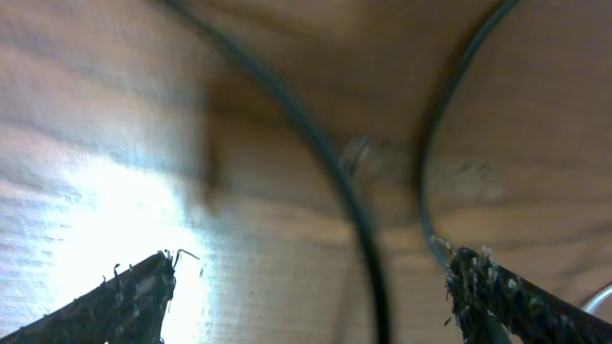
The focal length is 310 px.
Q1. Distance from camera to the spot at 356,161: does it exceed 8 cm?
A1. Yes.

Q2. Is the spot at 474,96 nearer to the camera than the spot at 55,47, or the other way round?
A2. The spot at 55,47.

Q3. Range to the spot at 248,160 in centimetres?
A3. 11.8 cm.

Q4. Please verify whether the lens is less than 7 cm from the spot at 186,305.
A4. No.

